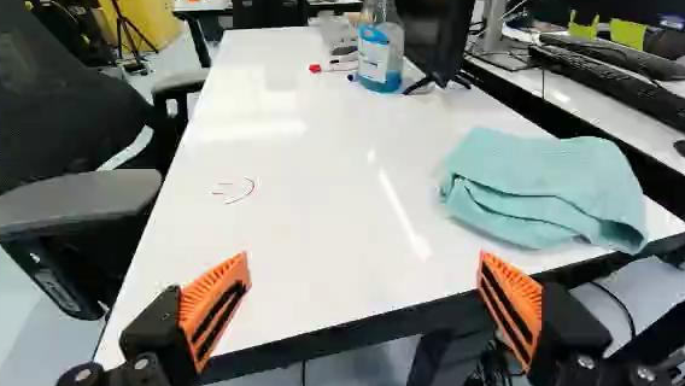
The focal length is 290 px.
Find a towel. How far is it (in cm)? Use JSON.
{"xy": [543, 192], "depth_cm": 31.8}
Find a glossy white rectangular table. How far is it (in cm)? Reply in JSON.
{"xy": [312, 150], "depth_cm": 44.1}
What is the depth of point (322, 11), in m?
2.086
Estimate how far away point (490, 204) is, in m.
0.317
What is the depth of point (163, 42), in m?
4.024
